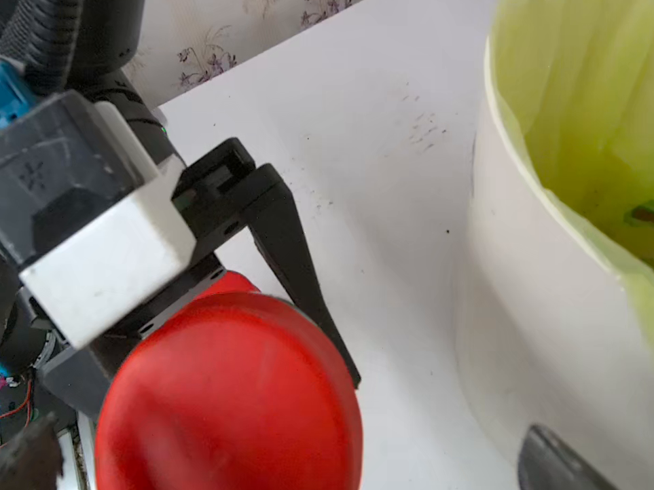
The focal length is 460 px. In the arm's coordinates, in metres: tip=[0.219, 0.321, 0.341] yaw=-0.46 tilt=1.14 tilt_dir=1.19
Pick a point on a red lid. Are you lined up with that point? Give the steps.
Red lid: pixel (231, 438)
Where the gripper would land if it went straight down: (298, 466)
Error right in the image ≈ -0.015 m
Error up in the image ≈ 0.006 m
Image right, in the arm's axes = (cos(yaw), sin(yaw)) = (cos(-0.46), sin(-0.46)) = (0.896, -0.444)
Image up, in the arm's axes = (-sin(yaw), cos(yaw)) = (0.444, 0.896)
Move = error right * image right + error up * image up = -0.015 * (0.896, -0.444) + 0.006 * (0.444, 0.896) = (-0.011, 0.012) m
Target = tip + move = (0.219, 0.321) + (-0.011, 0.012) = (0.208, 0.333) m
Length of the move = sqrt((-0.011)^2 + 0.012^2) = 0.016 m
Lined up (within 0.02 m)? 0.016 < 0.02, so yes
